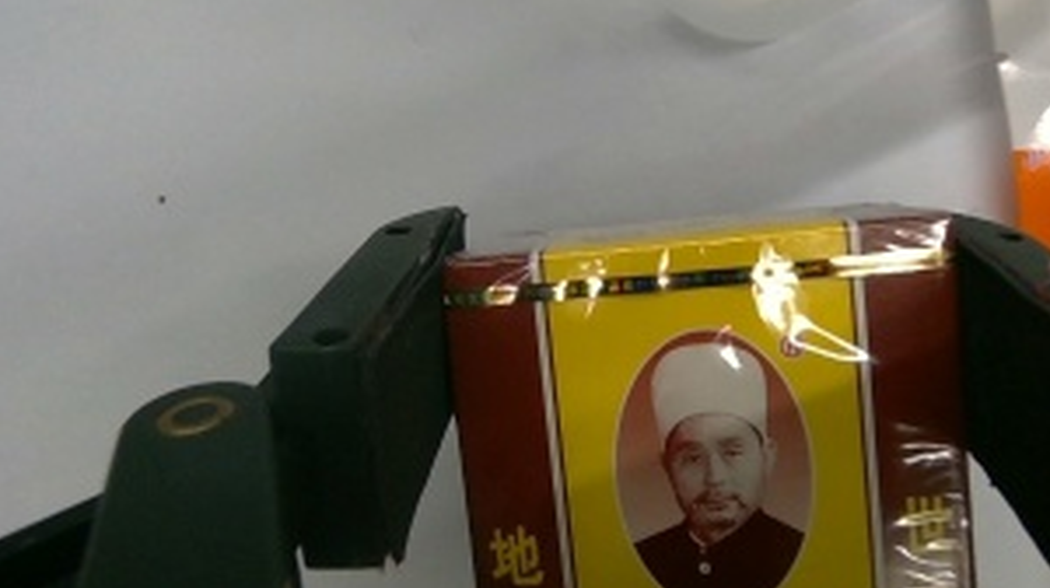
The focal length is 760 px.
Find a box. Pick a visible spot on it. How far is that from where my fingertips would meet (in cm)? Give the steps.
Where the fingertips would meet: at (688, 268), depth ~ 11.4 cm
Box: at (708, 400), depth ~ 8.3 cm
Ahead = object depth - fingertip depth = 8.3 - 11.4 = -3.1 cm
Right of the fingertips ~ 0.0 cm
Down from the fingertips ~ 1.3 cm
Straight-line distance = sqrt(ahead**2 + right**2 + down**2) = sqrt((-3.1)**2 + 0.0**2 + 1.3**2) = 3.4 cm
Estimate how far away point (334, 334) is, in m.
0.070
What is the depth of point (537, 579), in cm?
8.5
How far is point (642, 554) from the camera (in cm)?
8.4
